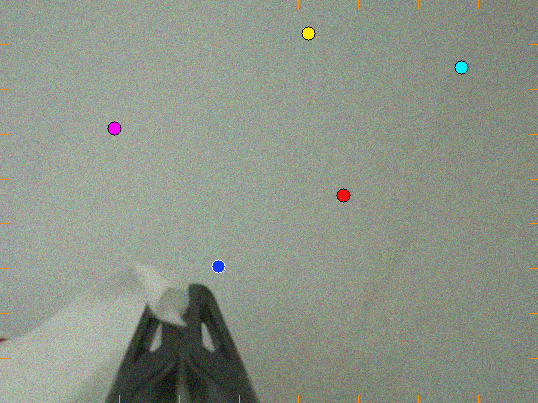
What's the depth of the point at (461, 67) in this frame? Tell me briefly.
About 0.202 metres.
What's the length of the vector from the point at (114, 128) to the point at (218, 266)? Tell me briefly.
That's roughly 0.079 metres.
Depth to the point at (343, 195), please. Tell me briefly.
Depth: 0.204 metres.
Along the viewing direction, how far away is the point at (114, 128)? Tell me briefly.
The depth is 0.183 metres.
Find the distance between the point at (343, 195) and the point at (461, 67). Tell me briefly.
The distance is about 0.071 metres.
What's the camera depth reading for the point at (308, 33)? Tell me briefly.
The point at (308, 33) sits about 0.191 metres away.
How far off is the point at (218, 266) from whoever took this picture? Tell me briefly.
Somewhere near 0.200 metres.
